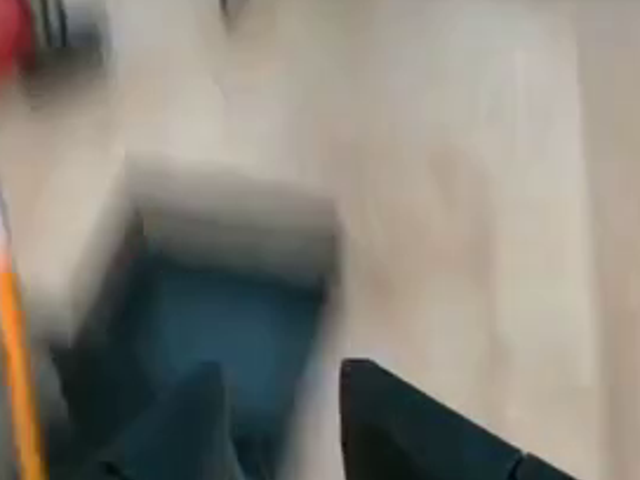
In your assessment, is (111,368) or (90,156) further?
(90,156)

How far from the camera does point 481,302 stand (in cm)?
37.5

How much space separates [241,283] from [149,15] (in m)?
0.220

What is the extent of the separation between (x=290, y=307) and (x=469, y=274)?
89 mm

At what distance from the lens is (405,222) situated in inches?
15.82

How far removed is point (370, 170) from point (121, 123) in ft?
0.483

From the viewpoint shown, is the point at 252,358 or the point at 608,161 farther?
the point at 608,161

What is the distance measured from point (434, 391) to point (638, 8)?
296 mm

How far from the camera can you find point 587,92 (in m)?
0.457

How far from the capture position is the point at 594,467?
331 mm

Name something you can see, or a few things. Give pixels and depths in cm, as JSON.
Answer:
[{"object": "organizer", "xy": [212, 302], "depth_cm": 36.9}]

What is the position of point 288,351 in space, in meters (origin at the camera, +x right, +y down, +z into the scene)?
(-0.016, 0.052, 0.355)

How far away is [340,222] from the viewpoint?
40.0 cm

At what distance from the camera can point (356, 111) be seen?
44.6cm

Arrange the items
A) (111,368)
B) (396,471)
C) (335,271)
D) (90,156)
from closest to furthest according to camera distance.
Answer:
(396,471) → (111,368) → (335,271) → (90,156)

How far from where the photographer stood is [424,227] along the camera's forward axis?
40.0 cm

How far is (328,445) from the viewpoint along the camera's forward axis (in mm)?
331

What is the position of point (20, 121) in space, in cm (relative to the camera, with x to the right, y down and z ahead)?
(-18.0, -7.2, 43.8)
